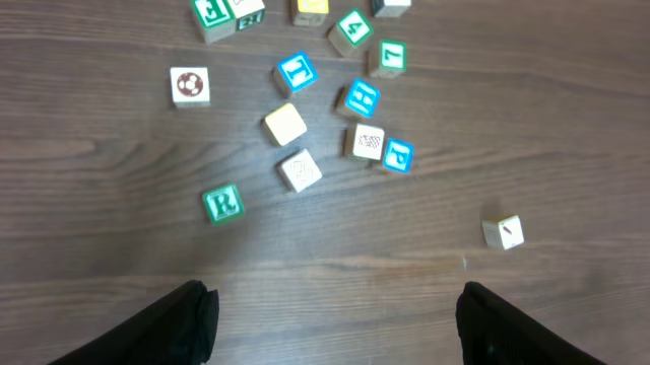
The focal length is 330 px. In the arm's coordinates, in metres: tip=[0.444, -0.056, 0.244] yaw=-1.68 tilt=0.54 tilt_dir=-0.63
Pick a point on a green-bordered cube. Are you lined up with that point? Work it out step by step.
Green-bordered cube: at (224, 206)
Going straight down, the gripper lands at: (253, 216)
Offset right in the picture ≈ -0.029 m
Offset up in the picture ≈ 0.013 m
Picture right, in the arm's axes = (cos(yaw), sin(yaw)) = (cos(-1.68), sin(-1.68)) = (-0.109, -0.994)
Picture up, in the arm's axes = (-sin(yaw), cos(yaw)) = (0.994, -0.109)
Move = offset right × picture right + offset up × picture up = -0.029 × (-0.109, -0.994) + 0.013 × (0.994, -0.109) = (0.016, 0.027) m
Target = tip + move = (0.444, -0.056) + (0.016, 0.027) = (0.460, -0.029) m
Distance to move = √(0.016² + 0.027²) = 0.031 m
Lined up (within 0.02 m)? 0.031 ≥ 0.02, so no
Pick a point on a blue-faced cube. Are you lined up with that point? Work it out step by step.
Blue-faced cube: at (295, 72)
Going straight down, the gripper lands at: (253, 216)
Offset right in the picture ≈ 0.032 m
Offset up in the picture ≈ 0.137 m
Picture right, in the arm's axes = (cos(yaw), sin(yaw)) = (cos(-1.68), sin(-1.68)) = (-0.109, -0.994)
Picture up, in the arm's axes = (-sin(yaw), cos(yaw)) = (0.994, -0.109)
Move = offset right × picture right + offset up × picture up = 0.032 × (-0.109, -0.994) + 0.137 × (0.994, -0.109) = (0.133, -0.047) m
Target = tip + move = (0.444, -0.056) + (0.133, -0.047) = (0.577, -0.103) m
Distance to move = √(0.133² + (-0.047)²) = 0.141 m
Lined up (within 0.02 m)? 0.141 ≥ 0.02, so no
